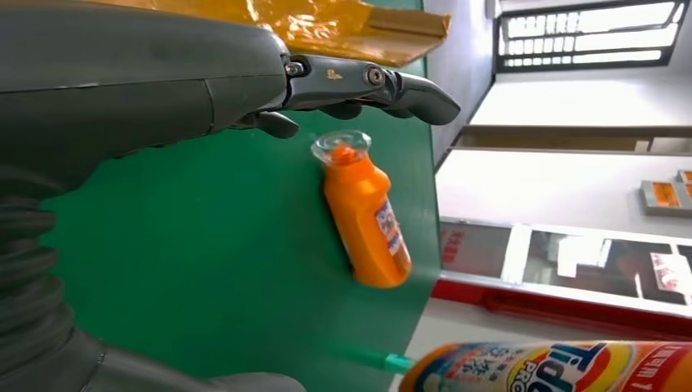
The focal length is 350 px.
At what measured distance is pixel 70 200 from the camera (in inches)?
5.42

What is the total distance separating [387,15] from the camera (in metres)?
0.214
